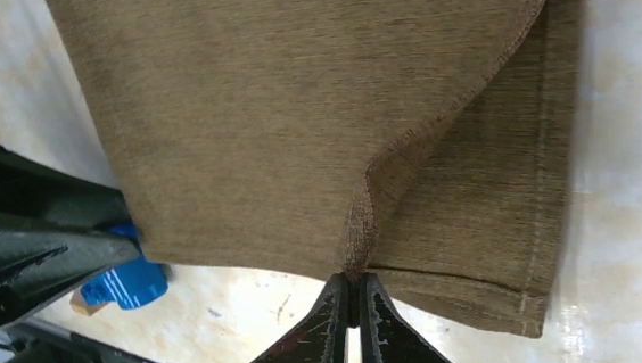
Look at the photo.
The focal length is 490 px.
the surface at <124, 23> camera range (centimeters): 24.2
the surface at <180, 320> or the surface at <457, 272> farther away: surface at <180, 320>
far object the surface at <330, 5> vs the surface at <505, 16>: surface at <330, 5>
lens-to-surface at <273, 10> distance (centimeters): 19.5
the surface at <535, 80> z-depth (centimeters): 14.9
